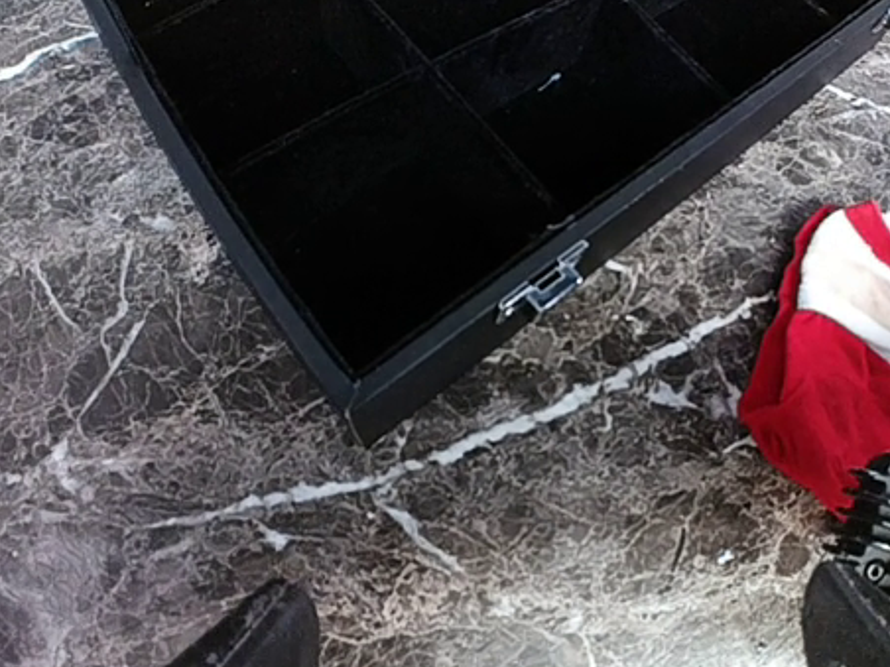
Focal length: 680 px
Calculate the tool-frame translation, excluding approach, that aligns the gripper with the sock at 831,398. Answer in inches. 4.1 inches to the right, 2.3 inches down
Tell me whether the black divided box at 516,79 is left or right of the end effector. Left
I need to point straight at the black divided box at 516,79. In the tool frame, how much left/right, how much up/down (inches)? 0.6 inches to the left, 1.7 inches up
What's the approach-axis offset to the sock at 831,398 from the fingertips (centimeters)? Approximately 13.4 centimeters
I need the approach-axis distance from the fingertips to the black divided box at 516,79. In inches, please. Approximately 8.4 inches
